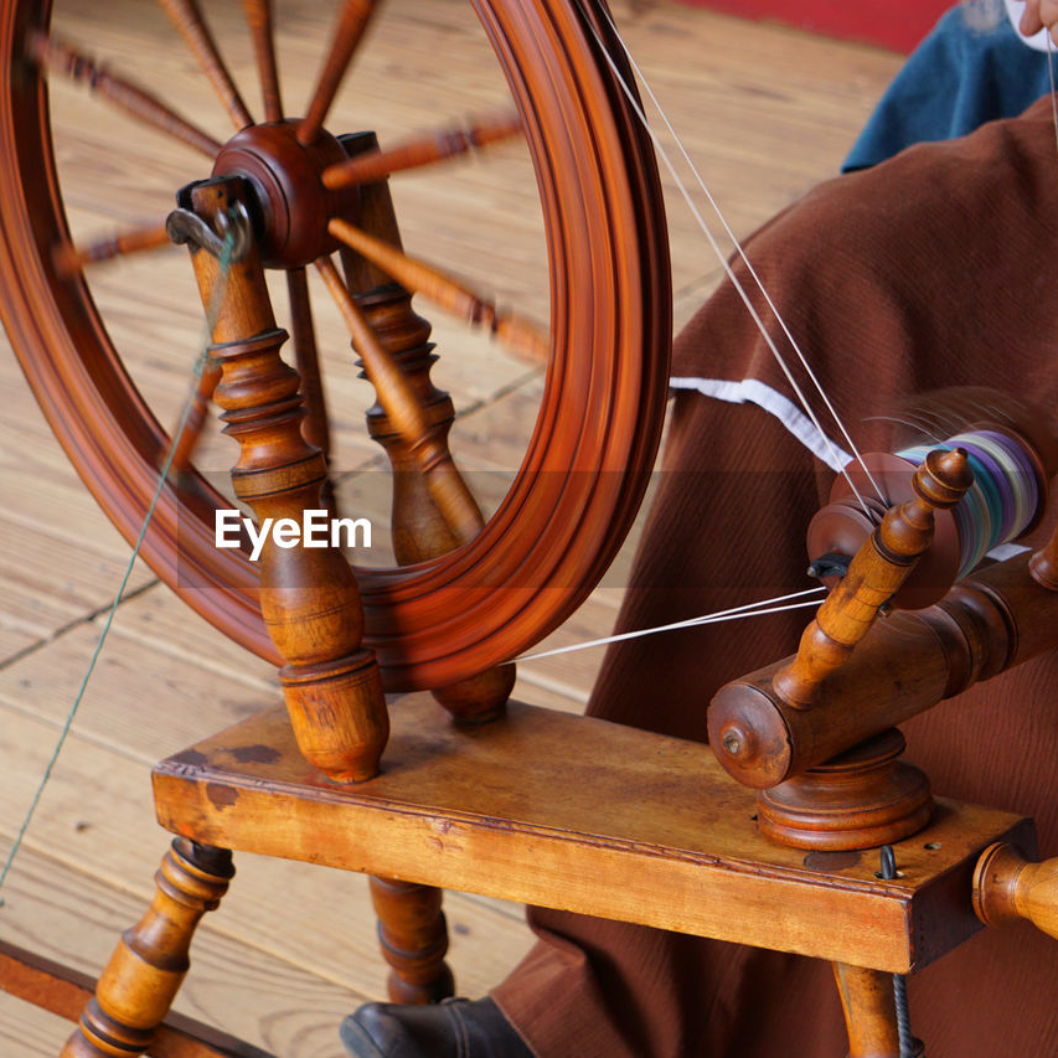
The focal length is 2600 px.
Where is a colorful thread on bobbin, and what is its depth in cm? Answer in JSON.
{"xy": [991, 491], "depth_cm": 134.3}
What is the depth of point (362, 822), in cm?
146.8
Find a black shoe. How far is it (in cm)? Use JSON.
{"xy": [432, 1031], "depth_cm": 162.8}
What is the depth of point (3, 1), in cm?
148.8
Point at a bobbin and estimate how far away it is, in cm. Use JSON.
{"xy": [961, 527], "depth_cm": 131.2}
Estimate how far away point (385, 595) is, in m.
1.50
